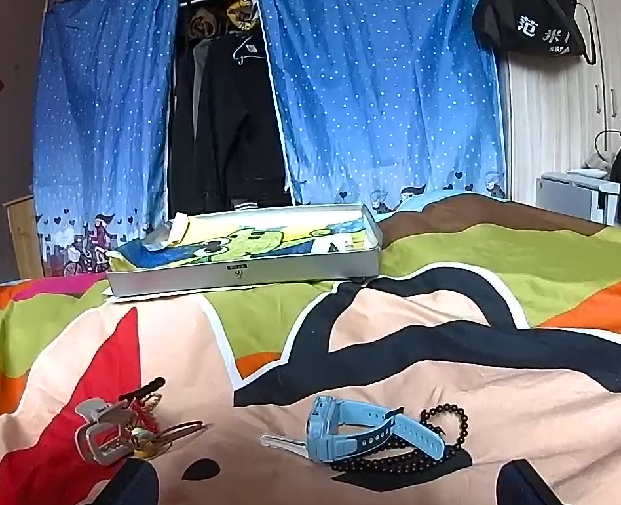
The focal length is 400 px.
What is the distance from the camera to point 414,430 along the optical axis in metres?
0.276

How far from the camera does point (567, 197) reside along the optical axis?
2.978ft

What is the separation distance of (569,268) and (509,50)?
91.6cm

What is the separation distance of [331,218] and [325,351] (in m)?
0.333

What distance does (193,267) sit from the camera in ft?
1.508

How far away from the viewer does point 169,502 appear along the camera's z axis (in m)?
0.204

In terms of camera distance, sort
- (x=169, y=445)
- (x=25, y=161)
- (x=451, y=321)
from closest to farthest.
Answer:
(x=169, y=445) < (x=451, y=321) < (x=25, y=161)

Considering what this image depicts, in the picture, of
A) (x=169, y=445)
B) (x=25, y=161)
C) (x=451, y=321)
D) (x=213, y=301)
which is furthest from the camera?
(x=25, y=161)

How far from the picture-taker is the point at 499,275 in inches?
17.22

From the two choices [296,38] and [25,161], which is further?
[25,161]

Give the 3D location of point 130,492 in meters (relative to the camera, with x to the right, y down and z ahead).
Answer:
(-0.046, 0.057, 0.080)

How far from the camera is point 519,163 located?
3.749 feet

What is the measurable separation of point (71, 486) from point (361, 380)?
0.876 feet

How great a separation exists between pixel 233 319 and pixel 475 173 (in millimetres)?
913

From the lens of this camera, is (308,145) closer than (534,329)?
No

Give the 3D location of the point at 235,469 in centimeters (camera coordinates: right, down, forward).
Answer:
(-5.5, 14.9, 25.1)

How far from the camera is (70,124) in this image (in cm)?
127.0

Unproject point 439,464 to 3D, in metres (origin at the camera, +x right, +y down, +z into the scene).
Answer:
(0.095, 0.151, 0.255)

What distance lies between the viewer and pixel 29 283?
0.738 meters

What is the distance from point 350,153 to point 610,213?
73.6cm

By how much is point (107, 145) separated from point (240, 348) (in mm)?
1158

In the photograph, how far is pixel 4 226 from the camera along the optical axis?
1.605 metres

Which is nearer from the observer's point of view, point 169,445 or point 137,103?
point 169,445
